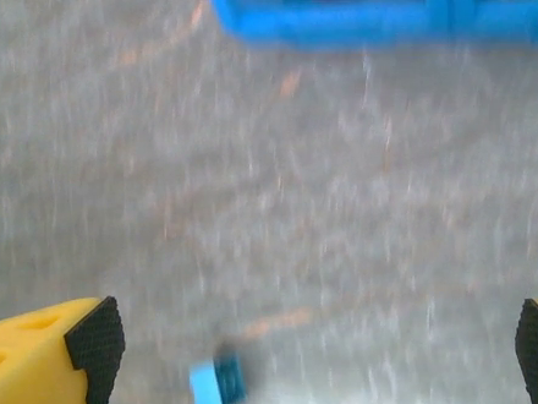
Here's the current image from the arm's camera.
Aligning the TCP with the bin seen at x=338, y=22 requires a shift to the right.
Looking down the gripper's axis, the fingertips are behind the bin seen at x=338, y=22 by 0.23 meters.
